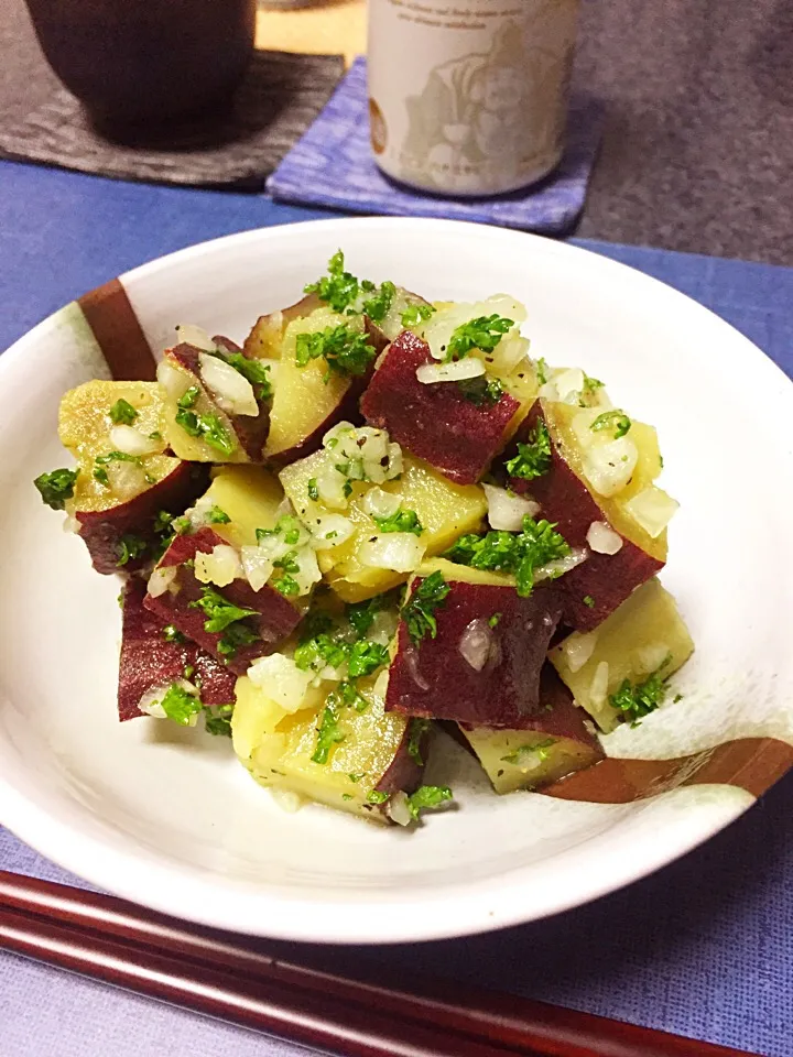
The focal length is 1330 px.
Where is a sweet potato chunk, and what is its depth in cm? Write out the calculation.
Position in the image: (589, 510)
Edges: (556, 404), (618, 605)
Span in pixels = sqrt((618 - 556)^2 + (605 - 404)^2) = 210 px
Real span: about 3.9 cm
Distance = focal length * real span / span in pixels = 1330 * 3.9 / 210 = 24.7 cm
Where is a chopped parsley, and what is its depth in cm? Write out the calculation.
Position in the image: (512, 552)
Edges: (444, 556), (569, 548)
Span in pixels = sqrt((569 - 444)^2 + (556 - 548)^2) = 125 px
Real span: about 2.3 cm
Distance = focal length * real span / span in pixels = 1330 * 2.3 / 125 = 24.5 cm
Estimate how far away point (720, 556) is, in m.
0.28
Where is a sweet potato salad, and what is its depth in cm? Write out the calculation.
Position in the image: (379, 546)
Edges: (62, 440), (687, 634)
Span in pixels = sqrt((687 - 62)^2 + (634 - 440)^2) = 654 px
Real span: about 12.5 cm
Distance = focal length * real span / span in pixels = 1330 * 12.5 / 654 = 25.4 cm
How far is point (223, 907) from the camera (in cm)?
21.3
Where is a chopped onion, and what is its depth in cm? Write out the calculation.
Position in the image: (393, 552)
Edges: (359, 554), (425, 549)
Span in pixels = sqrt((425 - 359)^2 + (554 - 549)^2) = 66 px
Real span: about 1.2 cm
Distance = focal length * real span / span in pixels = 1330 * 1.2 / 66 = 24.2 cm
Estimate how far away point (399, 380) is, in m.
0.25
